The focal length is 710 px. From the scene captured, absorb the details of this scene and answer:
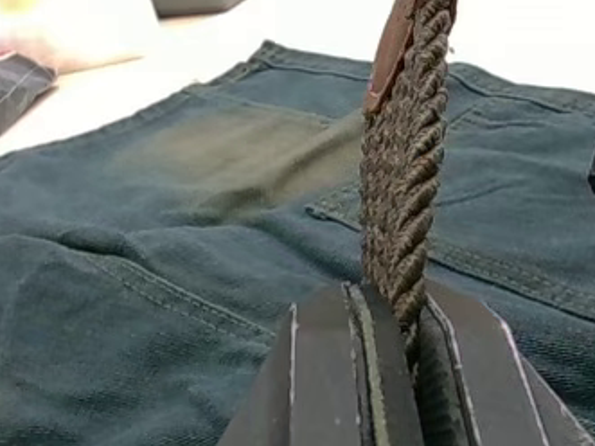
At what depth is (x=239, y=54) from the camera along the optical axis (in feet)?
1.95

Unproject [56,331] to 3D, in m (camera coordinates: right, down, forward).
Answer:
(-0.089, 0.041, 0.266)

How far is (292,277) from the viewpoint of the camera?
0.911 ft

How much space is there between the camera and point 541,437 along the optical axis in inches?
2.38

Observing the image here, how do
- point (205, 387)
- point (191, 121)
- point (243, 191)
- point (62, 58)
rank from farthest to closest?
point (62, 58)
point (191, 121)
point (243, 191)
point (205, 387)

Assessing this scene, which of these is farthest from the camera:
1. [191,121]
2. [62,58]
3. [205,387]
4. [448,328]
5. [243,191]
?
[62,58]

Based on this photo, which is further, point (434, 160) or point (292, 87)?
point (292, 87)

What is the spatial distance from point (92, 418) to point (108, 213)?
6.19 inches

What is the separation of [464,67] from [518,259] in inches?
9.00

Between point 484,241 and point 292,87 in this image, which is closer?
point 484,241

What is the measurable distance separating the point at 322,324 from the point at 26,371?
20.8 centimetres

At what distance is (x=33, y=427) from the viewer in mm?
230

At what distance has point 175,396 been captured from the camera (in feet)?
0.75

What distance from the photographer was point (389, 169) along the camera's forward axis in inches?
3.52

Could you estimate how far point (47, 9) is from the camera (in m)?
0.64

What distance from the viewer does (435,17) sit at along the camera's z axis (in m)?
0.09

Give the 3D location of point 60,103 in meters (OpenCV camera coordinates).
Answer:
(-0.188, -0.093, 0.588)

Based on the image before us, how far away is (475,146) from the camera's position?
1.189 feet

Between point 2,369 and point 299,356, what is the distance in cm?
21.5

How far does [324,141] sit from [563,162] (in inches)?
4.89

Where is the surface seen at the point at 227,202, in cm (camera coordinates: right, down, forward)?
(-3.4, -0.9, 35.6)

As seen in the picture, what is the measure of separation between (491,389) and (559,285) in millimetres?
196

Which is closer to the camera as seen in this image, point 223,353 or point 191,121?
point 223,353
